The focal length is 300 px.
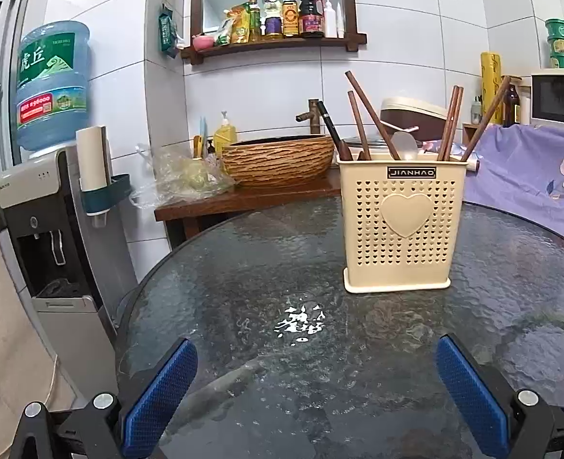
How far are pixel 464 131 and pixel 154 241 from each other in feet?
4.646

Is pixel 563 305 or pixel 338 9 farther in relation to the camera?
pixel 338 9

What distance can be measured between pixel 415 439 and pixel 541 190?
87.9 centimetres

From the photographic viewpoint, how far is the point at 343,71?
112.1 cm

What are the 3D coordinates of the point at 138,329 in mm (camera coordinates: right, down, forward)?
(-175, 114, 309)

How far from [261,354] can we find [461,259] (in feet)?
1.036

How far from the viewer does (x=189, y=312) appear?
33.7 cm

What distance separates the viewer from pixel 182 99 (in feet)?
3.655

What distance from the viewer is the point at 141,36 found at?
716 millimetres

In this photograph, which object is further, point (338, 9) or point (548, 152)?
point (338, 9)

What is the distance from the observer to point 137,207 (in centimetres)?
90.5

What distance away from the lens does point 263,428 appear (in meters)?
0.181

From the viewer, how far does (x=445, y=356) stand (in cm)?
9.0

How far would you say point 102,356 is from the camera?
2.509 ft

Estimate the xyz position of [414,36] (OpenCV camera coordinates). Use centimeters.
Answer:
(56.3, -89.7, 104.2)

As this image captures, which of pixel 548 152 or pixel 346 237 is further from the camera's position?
pixel 548 152

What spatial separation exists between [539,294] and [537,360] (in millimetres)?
132

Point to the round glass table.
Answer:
(270,410)
